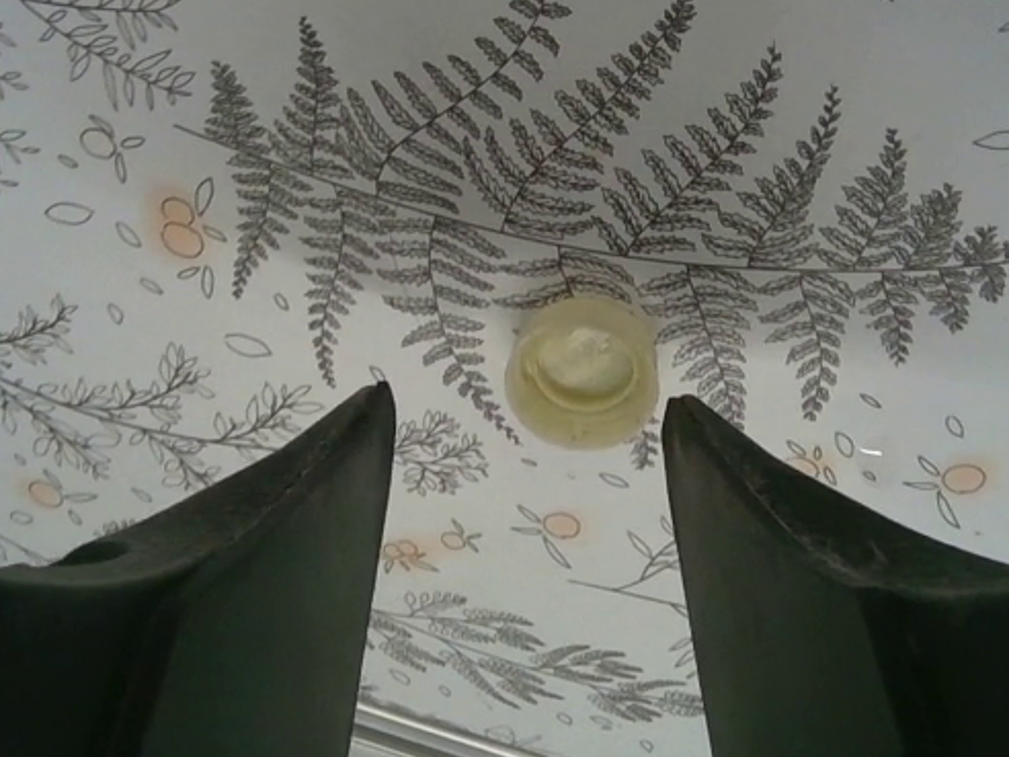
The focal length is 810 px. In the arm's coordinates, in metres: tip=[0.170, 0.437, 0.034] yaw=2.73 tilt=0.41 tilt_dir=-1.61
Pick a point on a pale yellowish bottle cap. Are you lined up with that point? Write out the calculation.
Pale yellowish bottle cap: pixel (581, 372)
Spot straight below the gripper: (545, 345)
Gap right in the image ~ 0.008 m
Gap up in the image ~ -0.005 m
Image right, in the arm's axes = (cos(yaw), sin(yaw)) = (cos(2.73), sin(2.73)) = (-0.916, 0.400)
Image up, in the arm's axes = (-sin(yaw), cos(yaw)) = (-0.400, -0.916)
Move = gap right * image right + gap up * image up = 0.008 * (-0.916, 0.400) + (-0.005) * (-0.400, -0.916) = (-0.005, 0.008) m
Goal = tip + move = (0.170, 0.437) + (-0.005, 0.008) = (0.165, 0.445) m
Distance to move = sqrt((-0.005)**2 + 0.008**2) = 0.009 m
Lined up (within 0.02 m)? 0.009 < 0.02, so yes
